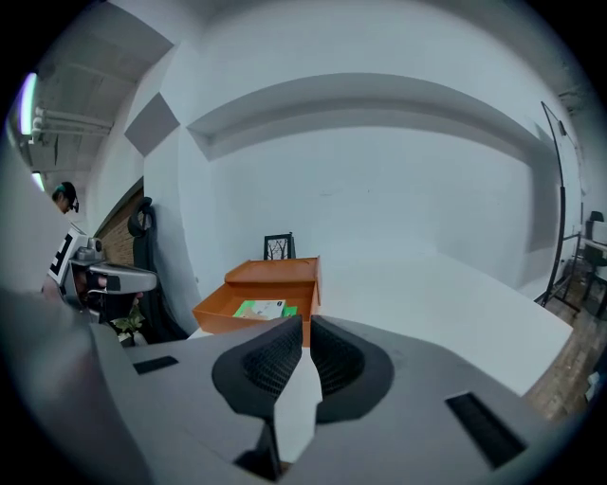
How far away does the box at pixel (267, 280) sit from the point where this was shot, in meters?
around 0.343 meters
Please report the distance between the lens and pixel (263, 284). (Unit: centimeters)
around 35.2 centimeters
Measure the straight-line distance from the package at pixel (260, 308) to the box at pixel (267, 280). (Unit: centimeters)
around 7.2 centimeters
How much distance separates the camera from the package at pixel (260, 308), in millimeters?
around 291 millimeters
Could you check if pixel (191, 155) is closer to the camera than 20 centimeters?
no
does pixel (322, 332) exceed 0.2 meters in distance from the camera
no
